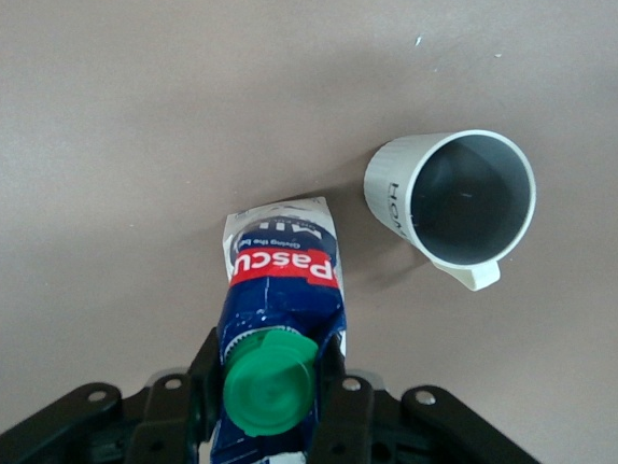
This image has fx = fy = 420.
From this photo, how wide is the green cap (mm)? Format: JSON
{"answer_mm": 28}
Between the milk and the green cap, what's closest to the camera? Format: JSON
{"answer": "green cap"}
